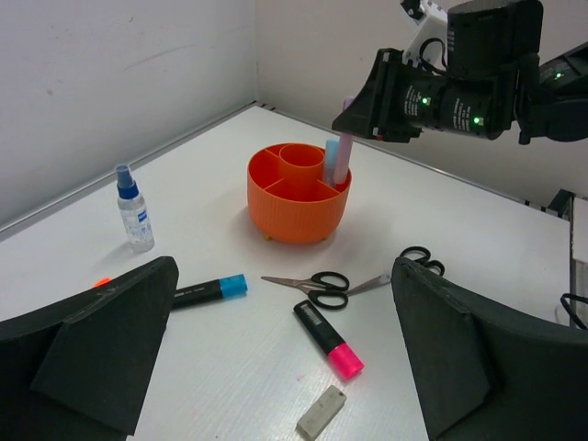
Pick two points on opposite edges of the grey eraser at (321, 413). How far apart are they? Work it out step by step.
Physical size ~ 2.1 cm
Opposite edges: (312, 406), (330, 421)
Size in the image = sqrt((330 - 312)**2 + (421 - 406)**2) = 23 px
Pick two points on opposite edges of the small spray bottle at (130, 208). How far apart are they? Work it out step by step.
Physical size ~ 3.0 cm
Opposite edges: (121, 211), (145, 204)
Size in the image = sqrt((145 - 121)**2 + (211 - 204)**2) = 25 px
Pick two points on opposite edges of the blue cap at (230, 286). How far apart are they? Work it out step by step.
Physical size ~ 2.9 cm
Opposite edges: (222, 289), (245, 283)
Size in the image = sqrt((245 - 222)**2 + (289 - 283)**2) = 24 px
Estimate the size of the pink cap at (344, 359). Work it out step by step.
Physical size ~ 3.4 cm
Opposite edges: (335, 349), (356, 374)
Size in the image = sqrt((356 - 335)**2 + (374 - 349)**2) = 33 px
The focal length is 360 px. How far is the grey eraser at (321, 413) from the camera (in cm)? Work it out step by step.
Depth = focal length * physical size / size in the image = 360 * 2.1 / 23 = 32.9 cm
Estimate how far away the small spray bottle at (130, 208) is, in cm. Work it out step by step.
Depth = focal length * physical size / size in the image = 360 * 3.0 / 25 = 43.2 cm
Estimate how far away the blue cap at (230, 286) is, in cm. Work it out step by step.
Depth = focal length * physical size / size in the image = 360 * 2.9 / 24 = 43.5 cm
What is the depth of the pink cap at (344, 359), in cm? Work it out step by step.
Depth = focal length * physical size / size in the image = 360 * 3.4 / 33 = 37.1 cm
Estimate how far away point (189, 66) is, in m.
0.723
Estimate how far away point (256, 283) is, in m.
0.469
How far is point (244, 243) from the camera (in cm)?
52.0
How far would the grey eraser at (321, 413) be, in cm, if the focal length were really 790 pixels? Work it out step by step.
Depth = focal length * physical size / size in the image = 790 * 2.1 / 23 = 72.1 cm
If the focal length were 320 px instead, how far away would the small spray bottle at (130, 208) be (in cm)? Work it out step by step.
Depth = focal length * physical size / size in the image = 320 * 3.0 / 25 = 38.4 cm
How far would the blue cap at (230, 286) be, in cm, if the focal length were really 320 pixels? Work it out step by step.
Depth = focal length * physical size / size in the image = 320 * 2.9 / 24 = 38.7 cm
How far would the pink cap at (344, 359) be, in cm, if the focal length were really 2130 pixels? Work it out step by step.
Depth = focal length * physical size / size in the image = 2130 * 3.4 / 33 = 219.5 cm
